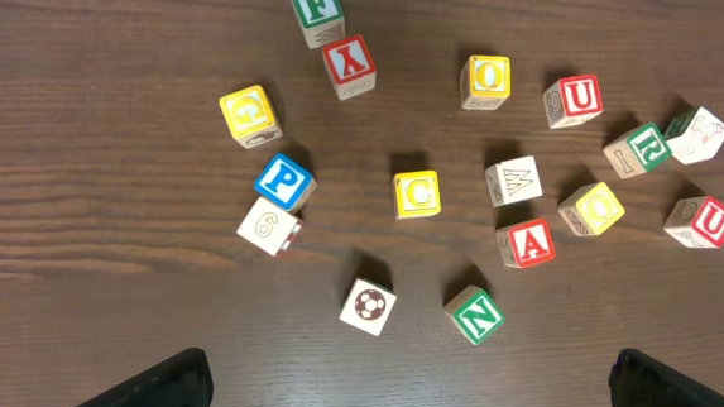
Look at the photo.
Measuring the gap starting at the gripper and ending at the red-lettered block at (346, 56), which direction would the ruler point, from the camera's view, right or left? Left.
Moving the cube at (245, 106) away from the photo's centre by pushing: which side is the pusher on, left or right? Right.
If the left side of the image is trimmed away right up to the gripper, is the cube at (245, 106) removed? Yes.
